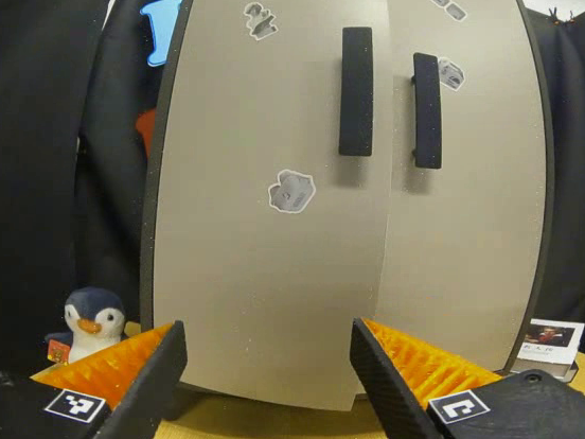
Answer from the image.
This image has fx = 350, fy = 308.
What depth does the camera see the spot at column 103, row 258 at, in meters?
0.879 meters from the camera.

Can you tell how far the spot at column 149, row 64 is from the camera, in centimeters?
Close to 79.8 centimeters.

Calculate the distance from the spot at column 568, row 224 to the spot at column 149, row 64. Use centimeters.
approx 132.0 centimeters

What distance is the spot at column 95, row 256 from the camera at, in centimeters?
Maybe 86.7 centimeters.

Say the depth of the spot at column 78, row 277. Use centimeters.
Looks like 84.3 centimeters.

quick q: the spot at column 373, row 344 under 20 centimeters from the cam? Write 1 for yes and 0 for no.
1

